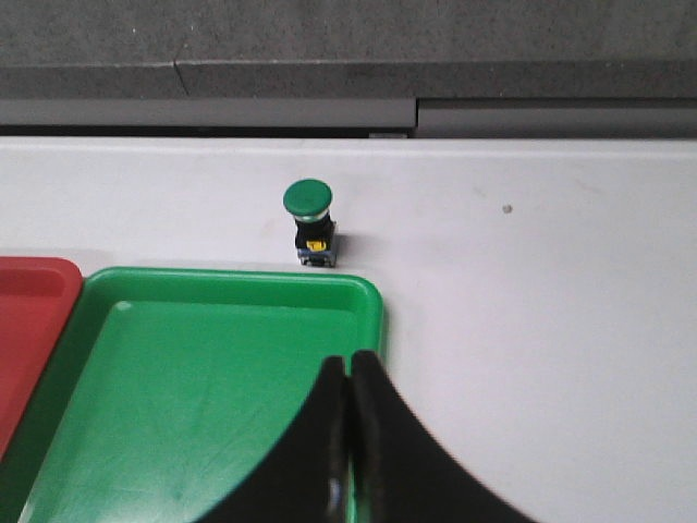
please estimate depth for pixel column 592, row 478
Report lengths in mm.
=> 346 mm
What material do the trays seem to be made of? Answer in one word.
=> Plastic
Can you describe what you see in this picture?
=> A dark gripper reaches over a white surface with an empty-looking green tray, part of a red tray, and a small black object with a round green top standing behind the green tray.
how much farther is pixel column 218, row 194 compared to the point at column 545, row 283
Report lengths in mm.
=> 95 mm
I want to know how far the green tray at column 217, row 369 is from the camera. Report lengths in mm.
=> 416 mm
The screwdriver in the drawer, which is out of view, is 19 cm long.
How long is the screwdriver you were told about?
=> 19 cm long
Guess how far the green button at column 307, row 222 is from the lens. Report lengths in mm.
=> 419 mm
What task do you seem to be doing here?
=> I may be about to pick up or press a small object on the table.
